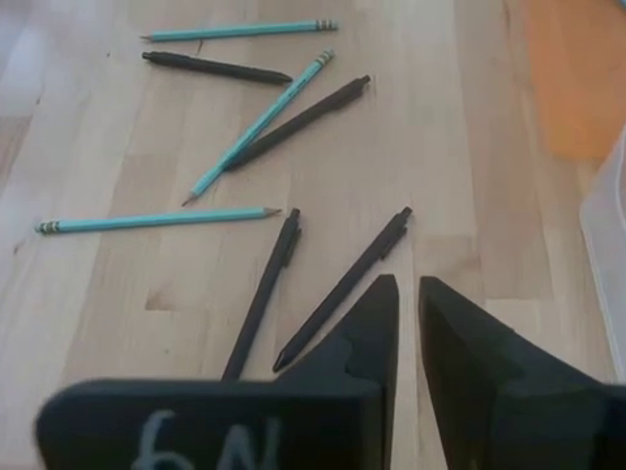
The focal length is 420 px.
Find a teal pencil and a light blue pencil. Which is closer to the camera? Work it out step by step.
Teal pencil: at (251, 213), depth: about 31.8 cm
Light blue pencil: at (326, 56), depth: about 38.2 cm
Comparison: 31.8 < 38.2
Closer: teal pencil
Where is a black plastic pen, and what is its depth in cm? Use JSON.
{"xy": [167, 59], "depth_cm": 38.5}
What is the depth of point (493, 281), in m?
0.29
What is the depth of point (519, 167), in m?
0.33
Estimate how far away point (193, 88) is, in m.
0.38
